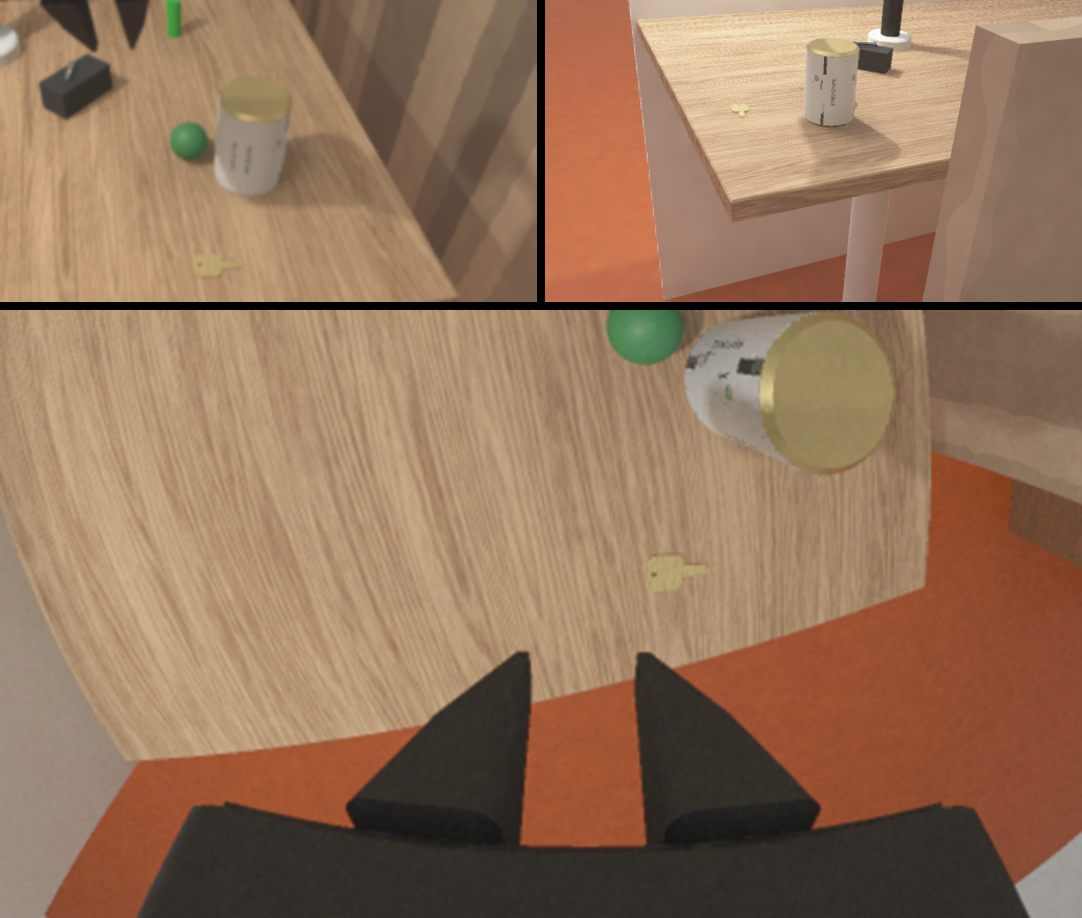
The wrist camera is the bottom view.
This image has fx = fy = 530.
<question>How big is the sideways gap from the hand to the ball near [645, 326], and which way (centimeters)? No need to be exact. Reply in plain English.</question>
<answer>Measured left/right from the fingertips, the ball near [645, 326] sits 3 centimeters to the right.</answer>
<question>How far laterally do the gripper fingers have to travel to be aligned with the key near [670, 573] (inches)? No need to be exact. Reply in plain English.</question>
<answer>For the fingers to line up with the key near [670, 573], the hand should shift 2 inches to the right.</answer>
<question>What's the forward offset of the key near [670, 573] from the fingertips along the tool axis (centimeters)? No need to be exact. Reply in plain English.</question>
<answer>Along where the gripper points, the separation between its tips and the key near [670, 573] is 20 centimeters.</answer>
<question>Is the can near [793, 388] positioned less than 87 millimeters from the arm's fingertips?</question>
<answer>no</answer>
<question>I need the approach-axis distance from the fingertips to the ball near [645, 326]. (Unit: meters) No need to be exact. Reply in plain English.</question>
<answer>The fingertips would draw even with the ball near [645, 326] after a forward move of 0.17 meters.</answer>
